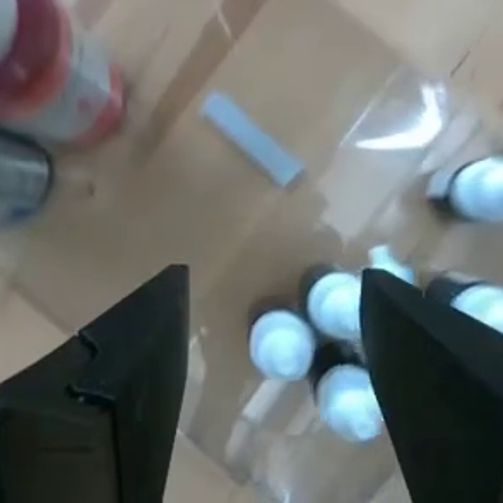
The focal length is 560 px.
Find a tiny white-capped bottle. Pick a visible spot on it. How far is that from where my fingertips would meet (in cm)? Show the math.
Where the fingertips would meet: at (286, 296), depth ≈ 11.0 cm
Tiny white-capped bottle: at (488, 192), depth ≈ 14.6 cm
Forward = object depth - fingertip depth = 14.6 - 11.0 = 3.6 cm
Right of the fingertips ≈ 5.7 cm
Down from the fingertips ≈ -2.1 cm
Distance = sqrt(forward^2 + right^2 + down^2) = sqrt(3.6^2 + 5.7^2 + (-2.1)^2) = 7.1 cm
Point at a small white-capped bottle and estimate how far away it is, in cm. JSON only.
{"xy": [491, 303], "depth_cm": 14.7}
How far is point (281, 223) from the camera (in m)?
0.192
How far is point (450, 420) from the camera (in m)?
0.073
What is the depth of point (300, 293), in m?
0.191
